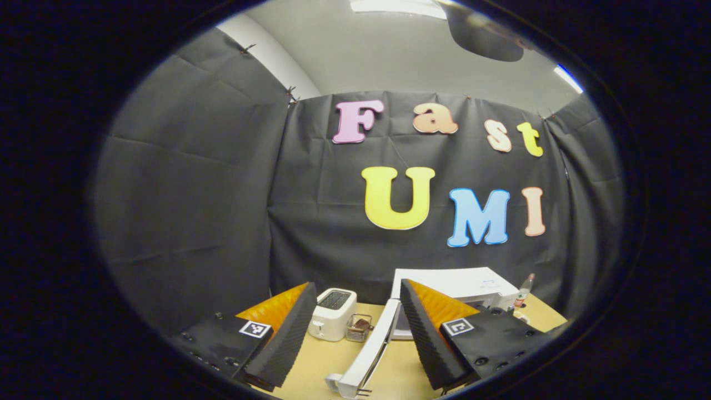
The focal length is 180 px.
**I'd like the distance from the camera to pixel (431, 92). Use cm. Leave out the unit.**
86.7

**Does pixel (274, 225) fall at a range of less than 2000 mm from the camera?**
Yep

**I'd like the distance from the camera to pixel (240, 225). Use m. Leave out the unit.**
0.681

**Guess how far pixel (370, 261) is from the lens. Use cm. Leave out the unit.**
79.1

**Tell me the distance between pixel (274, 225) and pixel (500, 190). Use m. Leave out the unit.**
1.240

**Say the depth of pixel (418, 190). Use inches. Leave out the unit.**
31.9

